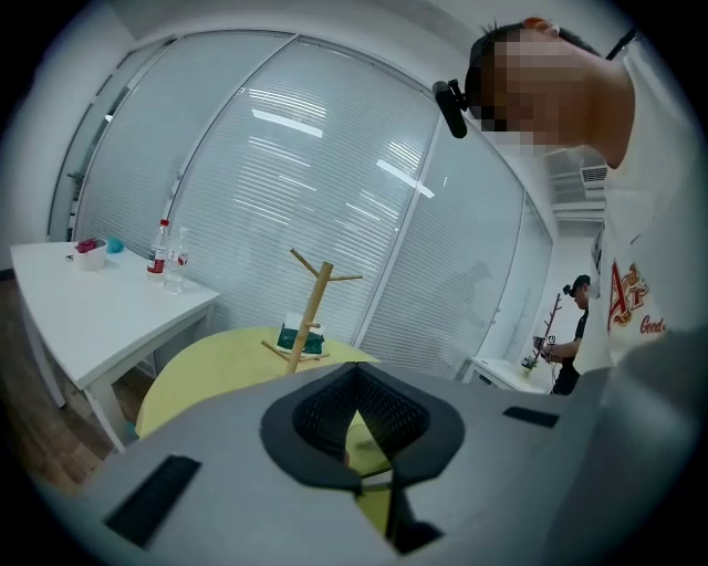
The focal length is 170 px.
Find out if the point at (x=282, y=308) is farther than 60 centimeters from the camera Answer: yes
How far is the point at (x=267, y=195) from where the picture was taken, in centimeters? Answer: approximately 62.3 centimeters
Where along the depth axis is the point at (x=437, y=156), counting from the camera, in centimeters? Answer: approximately 77.2 centimeters
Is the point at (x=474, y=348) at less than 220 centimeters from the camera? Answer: yes
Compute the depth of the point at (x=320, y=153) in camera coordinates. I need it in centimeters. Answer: approximately 64.0 centimeters
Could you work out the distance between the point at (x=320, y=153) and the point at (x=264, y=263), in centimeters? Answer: approximately 56.0 centimeters
